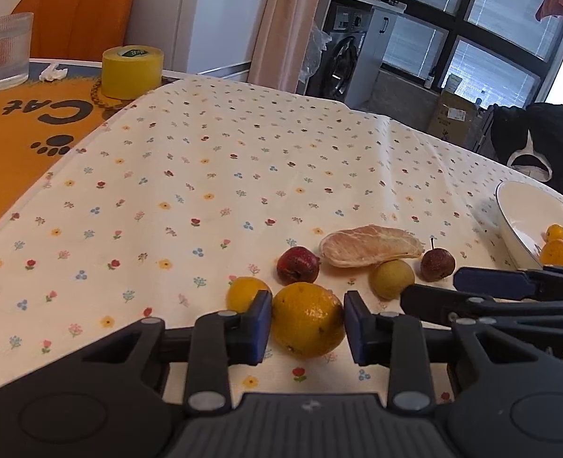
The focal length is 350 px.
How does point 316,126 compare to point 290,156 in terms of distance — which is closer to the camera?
point 290,156

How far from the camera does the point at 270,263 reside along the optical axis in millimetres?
223

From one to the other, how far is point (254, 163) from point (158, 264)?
153mm

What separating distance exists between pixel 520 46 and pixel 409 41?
91.3 cm

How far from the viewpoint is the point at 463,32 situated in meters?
2.095

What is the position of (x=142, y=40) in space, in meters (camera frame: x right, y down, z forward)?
(-0.404, -0.522, 0.830)

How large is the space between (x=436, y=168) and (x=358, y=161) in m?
0.117

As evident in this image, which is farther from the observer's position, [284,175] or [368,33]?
[368,33]

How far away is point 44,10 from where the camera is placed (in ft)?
2.353

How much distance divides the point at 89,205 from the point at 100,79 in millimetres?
275

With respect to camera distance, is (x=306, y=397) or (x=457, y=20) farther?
(x=457, y=20)

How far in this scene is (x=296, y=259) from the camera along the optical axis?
0.679 ft

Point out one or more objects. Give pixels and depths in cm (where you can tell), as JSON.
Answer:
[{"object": "stemmed red fruit", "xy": [437, 265], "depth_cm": 23.4}, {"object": "green-yellow fruit", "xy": [392, 279], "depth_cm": 21.2}, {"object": "peeled pomelo segment", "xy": [370, 246], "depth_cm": 22.1}, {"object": "small yellow citrus", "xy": [245, 293]}]

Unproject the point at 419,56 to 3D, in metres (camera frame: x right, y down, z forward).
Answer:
(1.088, -1.382, 2.401)

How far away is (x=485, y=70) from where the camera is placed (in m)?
2.182

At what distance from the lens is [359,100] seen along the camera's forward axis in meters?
2.436

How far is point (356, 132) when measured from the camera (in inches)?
16.02

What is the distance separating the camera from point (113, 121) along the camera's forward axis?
0.300 meters
